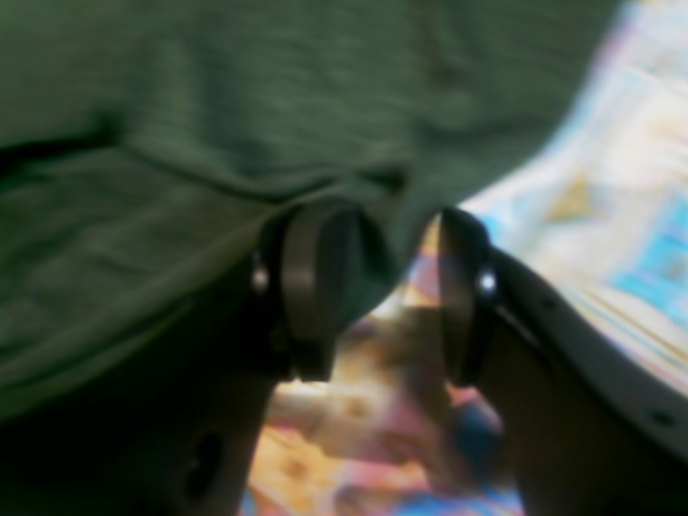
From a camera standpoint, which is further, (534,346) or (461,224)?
(461,224)

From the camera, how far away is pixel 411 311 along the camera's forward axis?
0.392 ft

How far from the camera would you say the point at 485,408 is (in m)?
0.125

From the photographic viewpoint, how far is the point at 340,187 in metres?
0.110

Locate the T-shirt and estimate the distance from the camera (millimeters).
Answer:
(122,136), 123 millimeters

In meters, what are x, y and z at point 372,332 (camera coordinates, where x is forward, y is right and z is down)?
(0.128, 0.009, 0.023)

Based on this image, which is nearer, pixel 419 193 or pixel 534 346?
pixel 534 346

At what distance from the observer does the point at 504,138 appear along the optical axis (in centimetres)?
10.0

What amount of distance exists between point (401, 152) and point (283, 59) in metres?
0.039

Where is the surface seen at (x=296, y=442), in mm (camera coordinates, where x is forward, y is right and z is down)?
(139, -15, 61)

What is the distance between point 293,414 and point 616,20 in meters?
0.143

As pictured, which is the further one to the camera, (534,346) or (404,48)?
(404,48)

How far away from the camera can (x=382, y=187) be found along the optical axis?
0.353 ft

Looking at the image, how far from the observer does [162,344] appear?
7.2 cm

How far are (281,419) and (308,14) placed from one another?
11.9 centimetres

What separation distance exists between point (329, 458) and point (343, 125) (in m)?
0.105

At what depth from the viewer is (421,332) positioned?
4.87 inches

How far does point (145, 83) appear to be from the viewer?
4.67 inches
